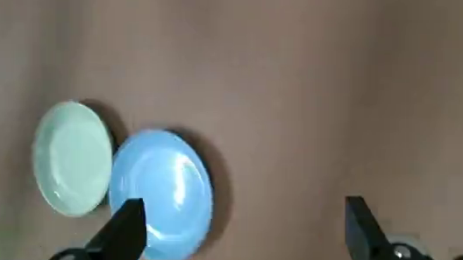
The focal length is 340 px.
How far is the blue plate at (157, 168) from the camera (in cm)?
53.9
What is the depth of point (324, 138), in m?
0.446
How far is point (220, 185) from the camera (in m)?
0.503
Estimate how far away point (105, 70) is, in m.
0.599
